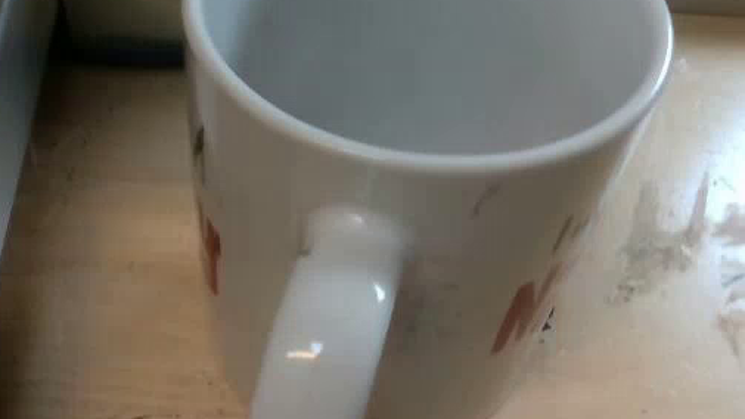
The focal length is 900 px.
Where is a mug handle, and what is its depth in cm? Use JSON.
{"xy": [329, 326], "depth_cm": 13.0}
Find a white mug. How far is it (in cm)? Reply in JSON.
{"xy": [415, 123], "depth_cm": 21.6}
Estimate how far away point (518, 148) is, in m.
0.20
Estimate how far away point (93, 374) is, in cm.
21.8
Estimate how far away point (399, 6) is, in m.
0.19
